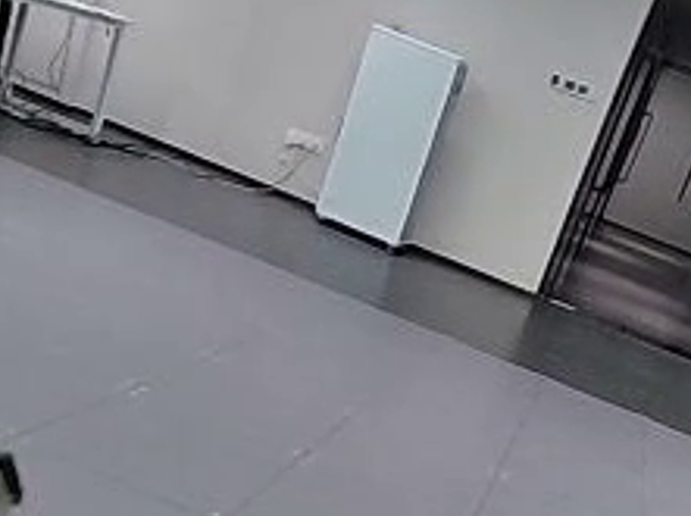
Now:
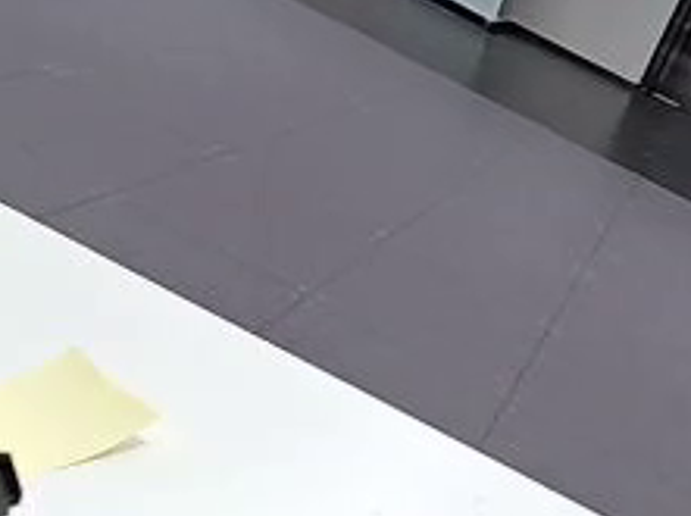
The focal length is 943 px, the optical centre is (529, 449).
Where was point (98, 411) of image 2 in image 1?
out of view
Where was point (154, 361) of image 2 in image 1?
out of view
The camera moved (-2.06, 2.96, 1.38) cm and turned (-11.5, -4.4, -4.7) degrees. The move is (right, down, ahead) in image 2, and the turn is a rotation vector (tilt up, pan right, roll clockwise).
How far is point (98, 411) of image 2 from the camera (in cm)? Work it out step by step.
Same point in image 1: out of view, so can't triangulate
Estimated depth ~ 38.5 cm
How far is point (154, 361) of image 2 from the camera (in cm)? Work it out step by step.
Same point in image 1: out of view, so can't triangulate
Estimated depth ~ 42.7 cm
